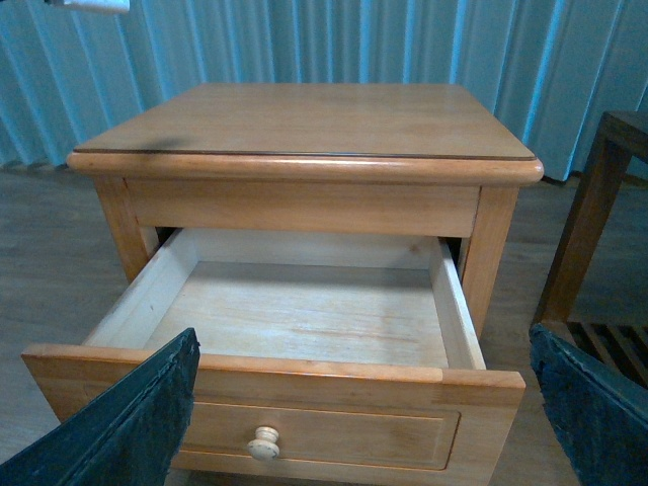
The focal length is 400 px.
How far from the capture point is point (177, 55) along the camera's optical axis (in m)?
1.459

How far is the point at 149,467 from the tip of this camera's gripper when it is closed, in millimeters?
52

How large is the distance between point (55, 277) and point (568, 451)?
1.299 metres

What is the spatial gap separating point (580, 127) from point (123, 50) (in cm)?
167.1

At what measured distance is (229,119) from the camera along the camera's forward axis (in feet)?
1.707

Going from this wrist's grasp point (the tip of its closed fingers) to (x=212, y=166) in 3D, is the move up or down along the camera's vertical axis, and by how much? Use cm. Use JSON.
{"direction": "up", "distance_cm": 10.3}

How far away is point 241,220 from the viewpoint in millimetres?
444

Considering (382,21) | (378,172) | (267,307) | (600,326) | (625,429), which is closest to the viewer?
(625,429)

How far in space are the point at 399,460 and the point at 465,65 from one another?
4.599 ft

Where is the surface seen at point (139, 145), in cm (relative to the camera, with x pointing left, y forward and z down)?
(19.7, 42.6, -10.9)

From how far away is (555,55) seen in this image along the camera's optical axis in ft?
4.416

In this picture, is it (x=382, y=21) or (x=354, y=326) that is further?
(x=382, y=21)

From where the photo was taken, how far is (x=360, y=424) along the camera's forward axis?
1.013 feet

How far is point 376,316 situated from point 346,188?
0.547 feet

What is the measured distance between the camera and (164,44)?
4.732ft

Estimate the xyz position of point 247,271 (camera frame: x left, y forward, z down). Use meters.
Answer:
(0.107, 0.559, 0.033)

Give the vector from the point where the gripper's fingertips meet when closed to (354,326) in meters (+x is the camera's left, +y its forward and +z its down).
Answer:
(-0.027, 0.372, 0.069)

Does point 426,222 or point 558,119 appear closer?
point 426,222

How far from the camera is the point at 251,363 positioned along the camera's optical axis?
0.953 feet

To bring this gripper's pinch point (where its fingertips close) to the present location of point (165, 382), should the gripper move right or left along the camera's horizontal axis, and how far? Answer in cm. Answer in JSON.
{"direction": "left", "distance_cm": 4.1}

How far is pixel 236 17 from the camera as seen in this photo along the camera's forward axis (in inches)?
53.85

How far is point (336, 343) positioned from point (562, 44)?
1.398m

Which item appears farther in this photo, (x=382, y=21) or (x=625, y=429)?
(x=382, y=21)

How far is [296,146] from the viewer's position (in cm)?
41.6

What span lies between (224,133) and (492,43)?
4.076 feet

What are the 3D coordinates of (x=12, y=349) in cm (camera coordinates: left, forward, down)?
(67.8, 86.7, 22.1)

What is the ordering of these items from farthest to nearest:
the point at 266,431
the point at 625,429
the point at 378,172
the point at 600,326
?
1. the point at 600,326
2. the point at 378,172
3. the point at 266,431
4. the point at 625,429
